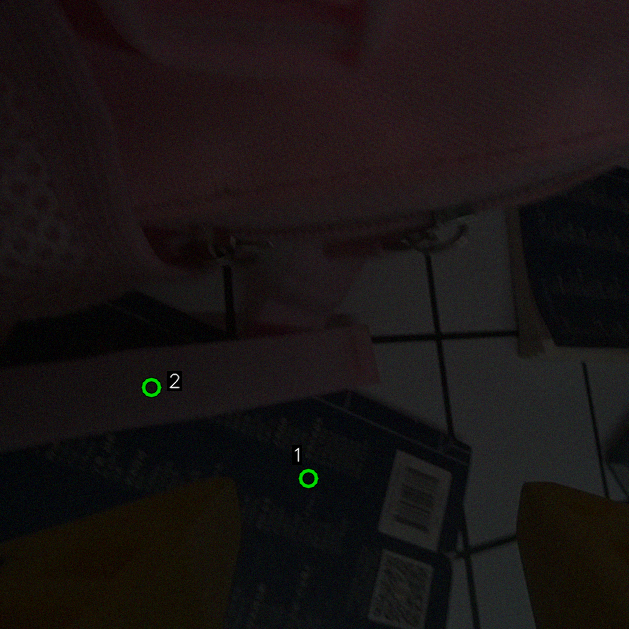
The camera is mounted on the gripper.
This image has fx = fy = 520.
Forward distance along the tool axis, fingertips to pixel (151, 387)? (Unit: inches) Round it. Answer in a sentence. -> The fingertips would draw level with pixel (151, 387) after a forward move of 3 inches.
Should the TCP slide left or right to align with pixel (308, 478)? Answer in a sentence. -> The lateral correction needed for pixel (308, 478) is to the left.
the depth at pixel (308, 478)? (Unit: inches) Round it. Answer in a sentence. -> From the lens, pixel (308, 478) is about 8 inches away.
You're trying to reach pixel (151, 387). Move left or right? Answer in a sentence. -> Measured against the claw, pixel (151, 387) lies left.
